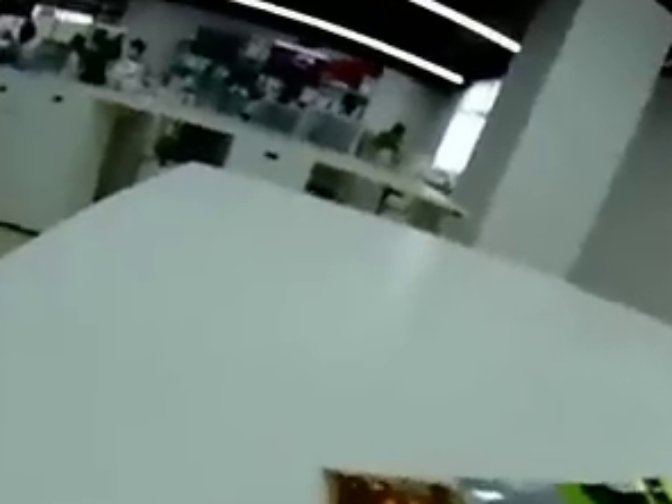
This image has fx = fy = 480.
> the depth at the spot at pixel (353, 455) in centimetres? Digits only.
20.5
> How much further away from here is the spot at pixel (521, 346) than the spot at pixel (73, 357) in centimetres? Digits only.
25.2
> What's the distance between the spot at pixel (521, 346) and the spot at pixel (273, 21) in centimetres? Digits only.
559.2
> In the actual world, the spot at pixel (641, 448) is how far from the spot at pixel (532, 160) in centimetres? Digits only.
255.0
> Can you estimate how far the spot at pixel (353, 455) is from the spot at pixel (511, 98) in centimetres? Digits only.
290.6
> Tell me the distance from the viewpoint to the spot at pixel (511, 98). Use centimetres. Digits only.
271.6
